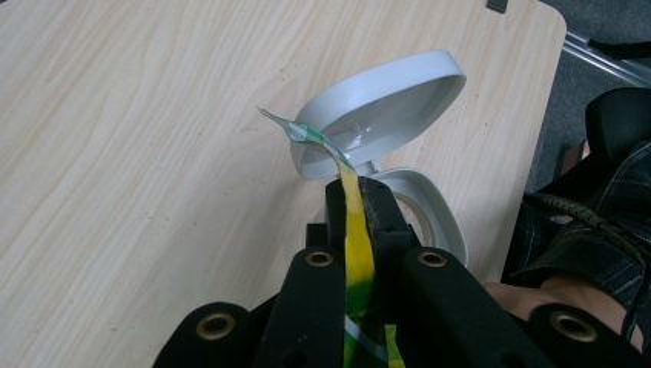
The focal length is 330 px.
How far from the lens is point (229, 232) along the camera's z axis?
26.7cm

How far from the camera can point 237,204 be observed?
0.894ft

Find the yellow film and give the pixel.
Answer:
(356, 247)

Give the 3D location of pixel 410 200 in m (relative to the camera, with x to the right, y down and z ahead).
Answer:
(0.053, 0.010, 0.203)

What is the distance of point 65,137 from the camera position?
0.267 metres

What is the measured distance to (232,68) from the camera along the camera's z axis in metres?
0.300

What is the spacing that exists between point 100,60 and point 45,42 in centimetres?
4.8

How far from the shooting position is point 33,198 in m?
0.254

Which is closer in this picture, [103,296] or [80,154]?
[103,296]

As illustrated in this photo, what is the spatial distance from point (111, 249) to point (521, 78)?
0.407 m

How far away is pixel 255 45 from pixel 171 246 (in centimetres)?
19.3

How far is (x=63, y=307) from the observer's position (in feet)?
0.788

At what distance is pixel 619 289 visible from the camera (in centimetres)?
20.7

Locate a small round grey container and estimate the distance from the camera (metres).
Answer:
(430, 223), 0.202 metres

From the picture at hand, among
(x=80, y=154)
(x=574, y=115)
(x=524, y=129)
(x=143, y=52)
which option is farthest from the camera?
(x=574, y=115)

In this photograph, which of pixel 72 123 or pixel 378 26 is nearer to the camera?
pixel 72 123

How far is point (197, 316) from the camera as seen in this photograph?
0.194 ft

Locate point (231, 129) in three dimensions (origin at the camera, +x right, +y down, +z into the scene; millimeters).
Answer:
(-80, -46, 286)
